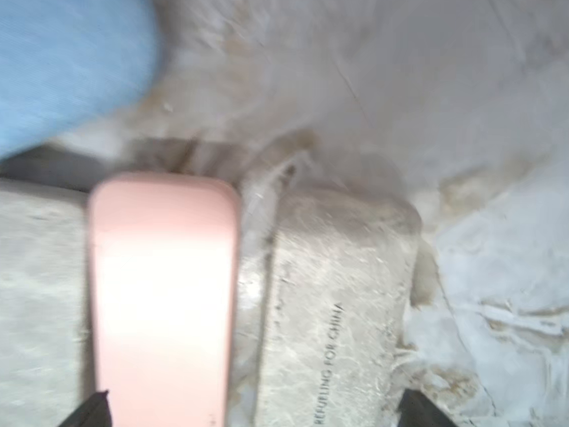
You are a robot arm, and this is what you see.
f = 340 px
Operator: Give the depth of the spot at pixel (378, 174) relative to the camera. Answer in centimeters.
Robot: ~18.1 cm
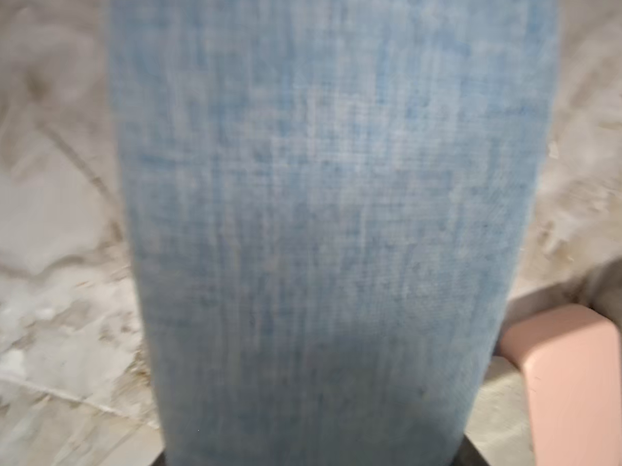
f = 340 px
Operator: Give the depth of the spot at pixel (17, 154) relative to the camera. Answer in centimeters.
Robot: ~18.7 cm
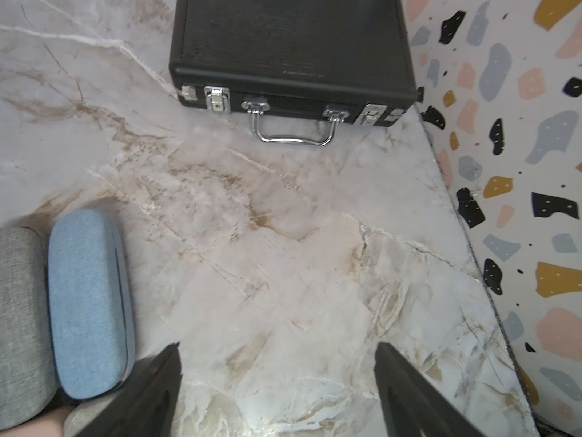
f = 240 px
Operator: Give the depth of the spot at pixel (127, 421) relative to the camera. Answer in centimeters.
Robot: ~6.2 cm
